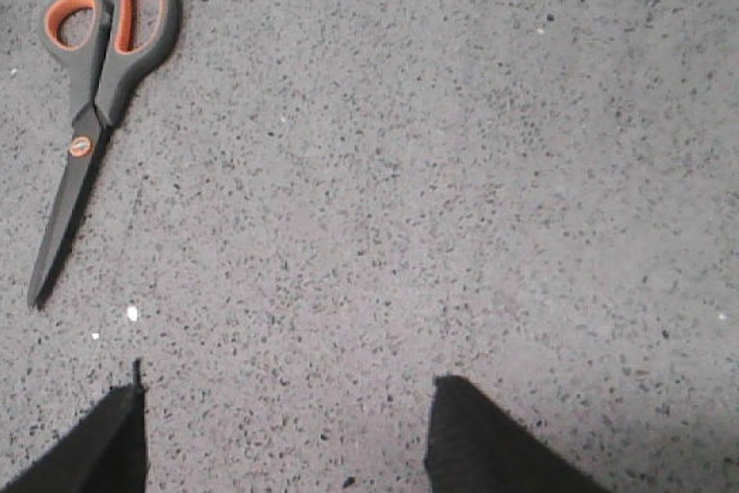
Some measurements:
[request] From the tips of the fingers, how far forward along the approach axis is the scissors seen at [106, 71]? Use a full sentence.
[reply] In the gripper's forward direction, the gap from the tips to the scissors seen at [106, 71] measures 26.1 centimetres.
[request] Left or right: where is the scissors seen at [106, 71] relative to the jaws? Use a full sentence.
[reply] In the photo, the scissors seen at [106, 71] is found to the left of the gripper.
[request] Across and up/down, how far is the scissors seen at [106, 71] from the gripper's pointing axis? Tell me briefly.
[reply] Move the gripper 9.0 centimetres left and 2.9 centimetres up.
